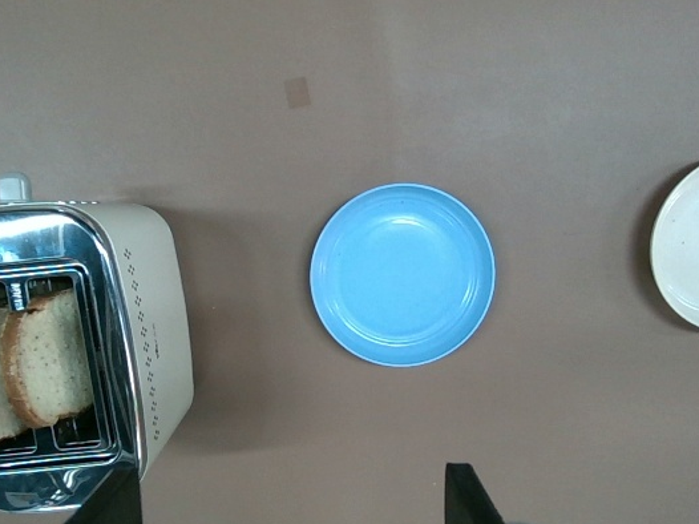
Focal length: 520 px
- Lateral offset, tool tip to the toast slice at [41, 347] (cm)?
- Measured left/right from the fingertips, the toast slice at [41, 347] sits 20.6 cm to the left.
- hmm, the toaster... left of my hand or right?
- To reach the toaster, the hand has to go left.
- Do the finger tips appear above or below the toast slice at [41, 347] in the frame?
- In the frame, the finger tips are below the toast slice at [41, 347].
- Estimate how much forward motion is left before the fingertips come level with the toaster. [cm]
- For the fingertips to be even with the toaster, the arm must advance 22.5 cm.
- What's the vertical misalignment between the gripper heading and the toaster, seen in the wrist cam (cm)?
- To bring the jaws onto the toaster vertically in the wrist view, the gripper should travel 6.6 cm up.
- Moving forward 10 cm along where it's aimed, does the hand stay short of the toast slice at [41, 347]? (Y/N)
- Y.
